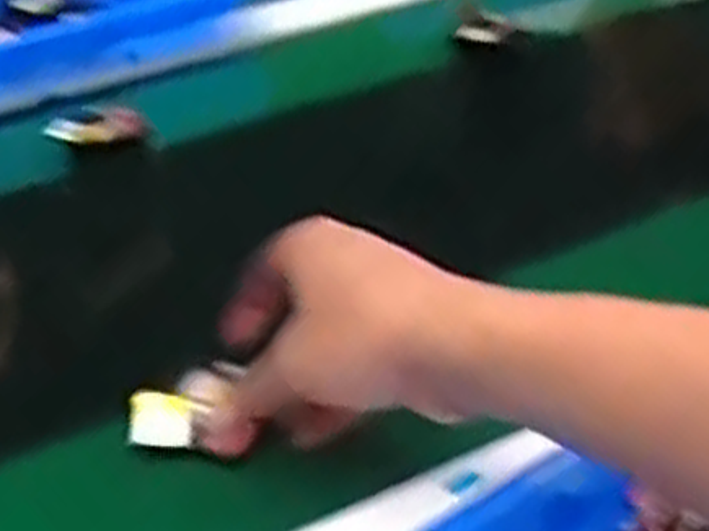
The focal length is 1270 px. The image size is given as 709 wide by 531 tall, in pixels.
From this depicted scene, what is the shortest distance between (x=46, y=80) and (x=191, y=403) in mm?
328

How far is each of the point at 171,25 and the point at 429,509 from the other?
435mm

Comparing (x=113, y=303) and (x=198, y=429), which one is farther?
(x=113, y=303)

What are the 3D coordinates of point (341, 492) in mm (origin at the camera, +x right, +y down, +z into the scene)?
(-6, 94, 528)

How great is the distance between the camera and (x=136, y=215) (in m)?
0.94

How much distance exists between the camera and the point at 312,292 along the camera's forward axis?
45.8 centimetres

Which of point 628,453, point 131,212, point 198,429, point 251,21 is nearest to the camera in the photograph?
point 628,453

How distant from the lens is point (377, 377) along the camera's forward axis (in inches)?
17.12

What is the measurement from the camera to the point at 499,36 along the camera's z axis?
80.7cm

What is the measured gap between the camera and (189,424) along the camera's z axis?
0.51m

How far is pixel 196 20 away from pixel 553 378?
1.614 feet

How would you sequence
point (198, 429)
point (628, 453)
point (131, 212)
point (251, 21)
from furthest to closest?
point (131, 212) → point (251, 21) → point (198, 429) → point (628, 453)

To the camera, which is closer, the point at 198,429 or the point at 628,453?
the point at 628,453

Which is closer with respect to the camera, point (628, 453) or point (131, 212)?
point (628, 453)

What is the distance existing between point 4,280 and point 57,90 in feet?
1.49

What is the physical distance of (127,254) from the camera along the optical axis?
96.1 cm

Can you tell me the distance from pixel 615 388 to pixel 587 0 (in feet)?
2.25

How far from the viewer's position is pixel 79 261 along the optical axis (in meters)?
0.98

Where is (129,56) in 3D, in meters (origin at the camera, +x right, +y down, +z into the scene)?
(-0.142, -0.132, 0.795)

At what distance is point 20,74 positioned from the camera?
0.76 m

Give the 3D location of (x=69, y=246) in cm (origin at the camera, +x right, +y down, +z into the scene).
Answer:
(-22.2, -1.5, 98.0)

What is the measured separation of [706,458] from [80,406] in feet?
3.22

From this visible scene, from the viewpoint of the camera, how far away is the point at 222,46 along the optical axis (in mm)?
838
